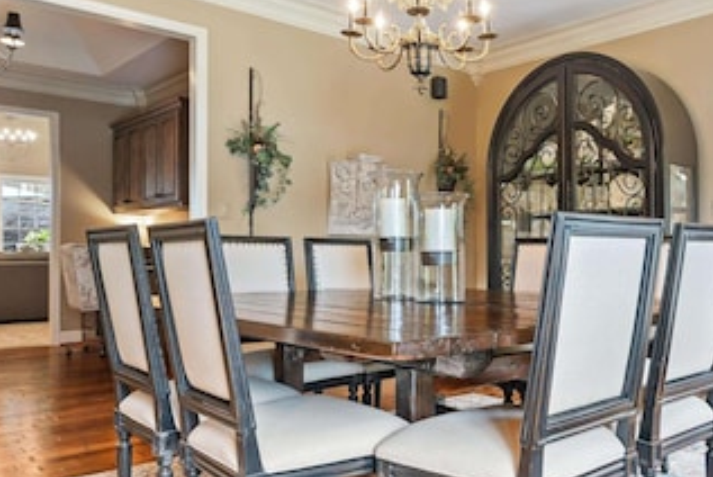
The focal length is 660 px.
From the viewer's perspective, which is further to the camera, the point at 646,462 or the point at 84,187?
the point at 84,187

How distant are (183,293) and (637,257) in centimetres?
117

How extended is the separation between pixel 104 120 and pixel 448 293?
590cm

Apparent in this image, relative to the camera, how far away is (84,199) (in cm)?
730

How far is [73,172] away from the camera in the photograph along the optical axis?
7.25 metres

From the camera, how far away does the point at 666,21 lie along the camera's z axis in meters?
4.29

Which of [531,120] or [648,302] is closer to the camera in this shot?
[648,302]

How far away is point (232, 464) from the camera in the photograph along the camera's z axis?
172cm

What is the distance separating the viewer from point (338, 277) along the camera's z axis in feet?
11.4

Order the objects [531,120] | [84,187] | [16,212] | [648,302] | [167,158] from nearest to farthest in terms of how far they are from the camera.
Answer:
[648,302] < [531,120] < [167,158] < [84,187] < [16,212]

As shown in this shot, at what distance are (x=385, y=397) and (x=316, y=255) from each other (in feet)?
3.84

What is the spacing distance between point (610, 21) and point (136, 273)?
395 cm

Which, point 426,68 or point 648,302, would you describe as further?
point 426,68

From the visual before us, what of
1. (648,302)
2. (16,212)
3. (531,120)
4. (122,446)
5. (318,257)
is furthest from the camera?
(16,212)

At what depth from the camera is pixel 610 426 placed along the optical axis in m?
1.69

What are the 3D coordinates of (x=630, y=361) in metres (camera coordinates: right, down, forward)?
(0.71, 0.32, 1.61)

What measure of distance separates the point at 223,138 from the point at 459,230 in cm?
256

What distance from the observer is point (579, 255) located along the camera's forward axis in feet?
4.57

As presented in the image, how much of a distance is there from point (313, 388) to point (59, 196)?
518 cm

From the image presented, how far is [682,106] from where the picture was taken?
4.15 meters

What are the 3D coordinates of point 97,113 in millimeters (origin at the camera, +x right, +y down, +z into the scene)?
(-2547, -1268, 7372)

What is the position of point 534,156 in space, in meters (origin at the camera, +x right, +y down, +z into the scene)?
(1.31, -0.60, 4.68)

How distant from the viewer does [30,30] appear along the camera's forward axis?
6.44 m
